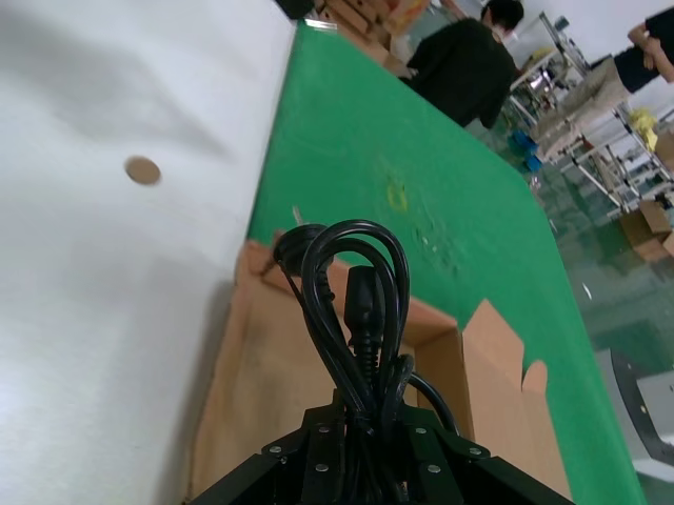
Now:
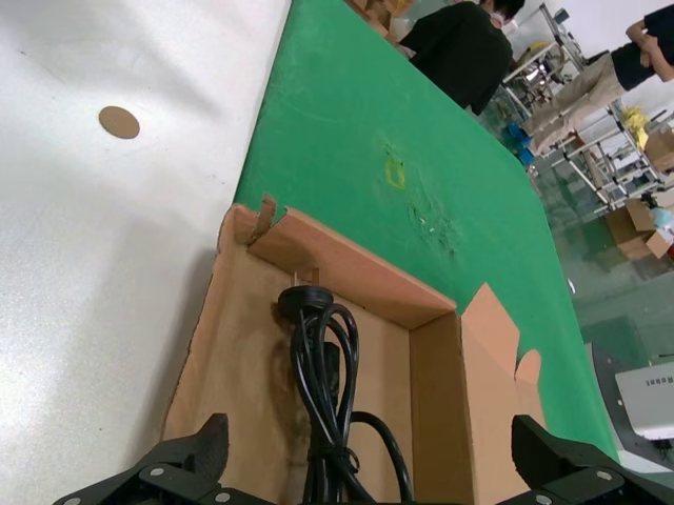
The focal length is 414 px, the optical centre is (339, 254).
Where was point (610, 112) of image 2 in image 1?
[616, 115]
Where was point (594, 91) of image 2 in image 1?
[599, 95]
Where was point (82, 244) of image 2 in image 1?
[115, 283]
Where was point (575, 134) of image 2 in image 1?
[583, 138]
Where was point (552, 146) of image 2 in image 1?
[560, 152]
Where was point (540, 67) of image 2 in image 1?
[544, 74]
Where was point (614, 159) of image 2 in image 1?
[625, 161]
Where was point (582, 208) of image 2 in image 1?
[595, 212]
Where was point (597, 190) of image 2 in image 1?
[609, 193]
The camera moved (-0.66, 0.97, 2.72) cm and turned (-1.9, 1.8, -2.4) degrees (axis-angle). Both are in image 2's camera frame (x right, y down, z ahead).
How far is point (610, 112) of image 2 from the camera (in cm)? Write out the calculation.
Match in image 1: (616, 115)
Lens distortion: small
With the camera's turn undone = (616, 115) rotated by (1.9, -1.8, 2.4) degrees = (606, 114)
Parallax in x = 606 − 610 = -4 px, too small to triangulate
Depth ≈ 374.5 cm
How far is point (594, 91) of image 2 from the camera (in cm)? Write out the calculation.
Match in image 1: (599, 95)
Lens distortion: small
With the camera's turn undone = (599, 95) rotated by (1.9, -1.8, 2.4) degrees = (591, 93)
Parallax in x = 591 − 594 = -3 px, too small to triangulate
Depth ≈ 330.9 cm
